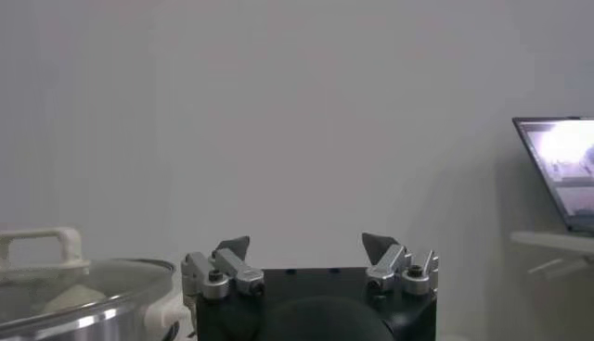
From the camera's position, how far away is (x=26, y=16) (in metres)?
0.664

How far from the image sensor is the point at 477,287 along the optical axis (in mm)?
711

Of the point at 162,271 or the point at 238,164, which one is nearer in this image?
the point at 162,271

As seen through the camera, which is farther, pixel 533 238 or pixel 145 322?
pixel 533 238

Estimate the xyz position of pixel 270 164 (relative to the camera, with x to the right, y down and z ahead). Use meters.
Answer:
(-0.064, -0.026, 0.683)

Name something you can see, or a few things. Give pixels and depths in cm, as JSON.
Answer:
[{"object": "laptop", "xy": [556, 170], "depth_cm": 61.1}]

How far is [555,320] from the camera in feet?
2.379

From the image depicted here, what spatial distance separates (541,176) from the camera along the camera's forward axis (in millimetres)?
605

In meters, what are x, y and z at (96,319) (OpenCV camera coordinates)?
(-0.181, 0.129, 0.271)

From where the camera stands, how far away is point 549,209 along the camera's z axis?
73.5 centimetres

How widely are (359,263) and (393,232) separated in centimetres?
10.5

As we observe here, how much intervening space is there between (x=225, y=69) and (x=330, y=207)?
387mm

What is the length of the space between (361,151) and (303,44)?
275mm

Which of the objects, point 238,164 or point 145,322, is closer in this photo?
point 145,322

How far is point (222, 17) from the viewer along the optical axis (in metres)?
0.676

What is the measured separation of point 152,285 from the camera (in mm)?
327

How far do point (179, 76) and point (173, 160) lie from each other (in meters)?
0.190

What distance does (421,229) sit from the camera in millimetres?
701
